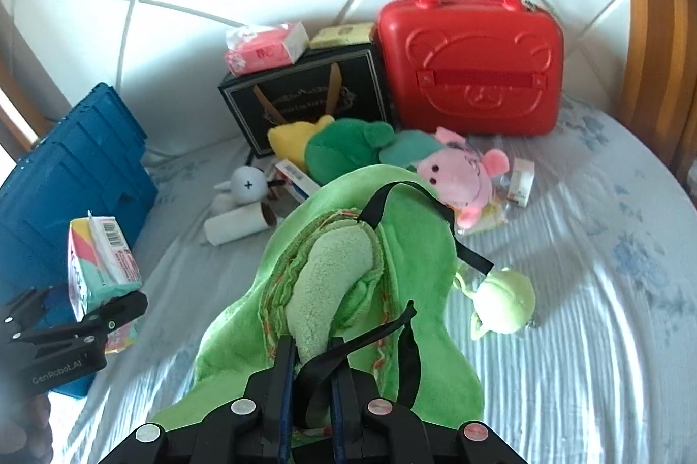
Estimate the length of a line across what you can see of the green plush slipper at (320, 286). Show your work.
Physical size ≈ 2.1 cm
Opposite edges: (298, 274), (342, 299)
Size in the image = √((342 − 298)² + (299 − 274)²) = 51 px
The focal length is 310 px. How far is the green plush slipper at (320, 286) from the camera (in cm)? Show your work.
Distance = focal length × physical size / size in the image = 310 × 2.1 / 51 = 12.8 cm
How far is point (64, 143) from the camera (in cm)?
36.6
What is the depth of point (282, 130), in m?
0.45
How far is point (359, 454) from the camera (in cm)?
6.3
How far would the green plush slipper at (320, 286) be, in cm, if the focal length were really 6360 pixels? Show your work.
Distance = focal length × physical size / size in the image = 6360 × 2.1 / 51 = 261.9 cm
